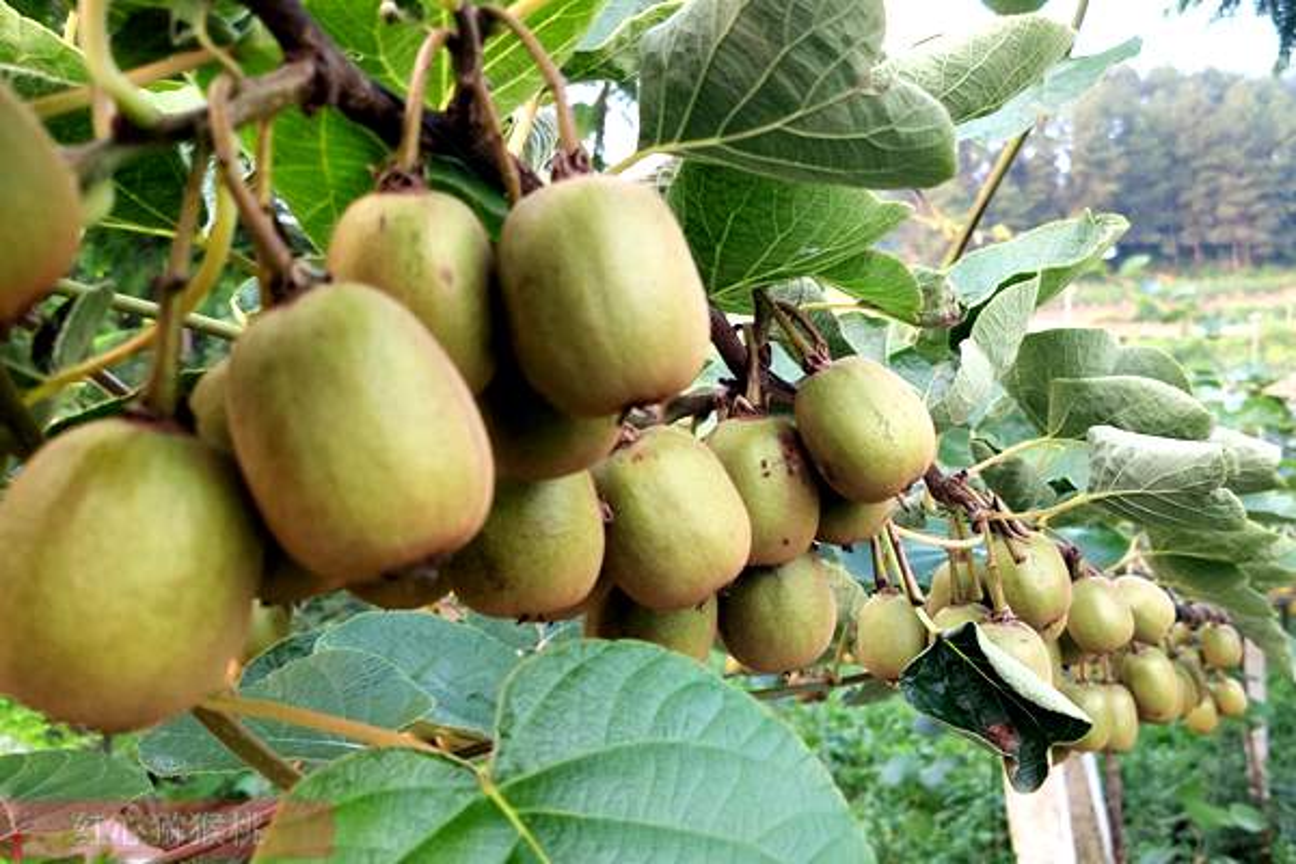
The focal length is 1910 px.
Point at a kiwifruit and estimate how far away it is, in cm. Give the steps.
Location: (357, 435)
Opposite edges: (288, 303), (424, 560)
Span in the image = √((424 - 288)² + (560 - 303)²) = 291 px
Actual span ≈ 5.5 cm
Depth = focal length · actual span / span in the image = 1910 · 5.5 / 291 = 36.1 cm
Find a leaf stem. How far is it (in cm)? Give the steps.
Location: (247, 748)
Opposite edges: (197, 707), (297, 783)
Span in the image = √((297 - 197)² + (783 - 707)²) = 126 px
Actual span ≈ 3.1 cm
Depth = focal length · actual span / span in the image = 1910 · 3.1 / 126 = 47.0 cm
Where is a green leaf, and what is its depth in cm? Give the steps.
Location: (303, 690)
Opposite edges: (141, 759), (411, 681)
Span in the image = √((411 - 141)² + (759 - 681)²) = 281 px
Actual span ≈ 8.4 cm
Depth = focal length · actual span / span in the image = 1910 · 8.4 / 281 = 57.1 cm
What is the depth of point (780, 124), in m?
0.486
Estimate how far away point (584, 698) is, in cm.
45.9
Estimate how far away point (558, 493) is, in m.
0.456
